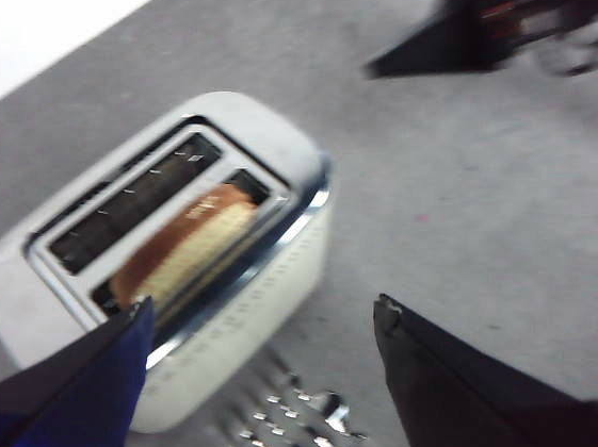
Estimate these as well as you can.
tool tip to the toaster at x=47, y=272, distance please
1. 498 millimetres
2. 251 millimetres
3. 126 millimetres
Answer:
2
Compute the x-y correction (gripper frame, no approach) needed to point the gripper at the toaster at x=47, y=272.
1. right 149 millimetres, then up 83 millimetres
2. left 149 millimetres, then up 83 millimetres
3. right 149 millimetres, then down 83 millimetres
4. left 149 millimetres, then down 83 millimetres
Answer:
4
